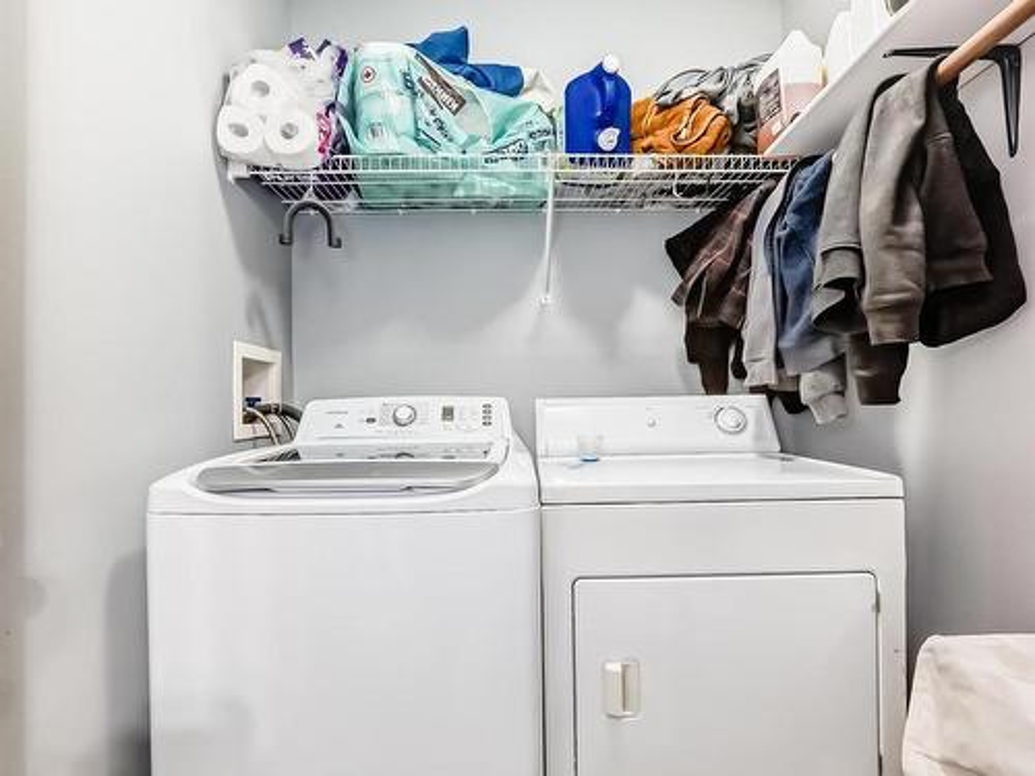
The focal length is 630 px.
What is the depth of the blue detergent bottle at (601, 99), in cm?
196.9
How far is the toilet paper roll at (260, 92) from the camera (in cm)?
170.9
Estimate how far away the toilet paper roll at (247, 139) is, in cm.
171.1
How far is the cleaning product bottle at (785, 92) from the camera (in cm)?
180.0
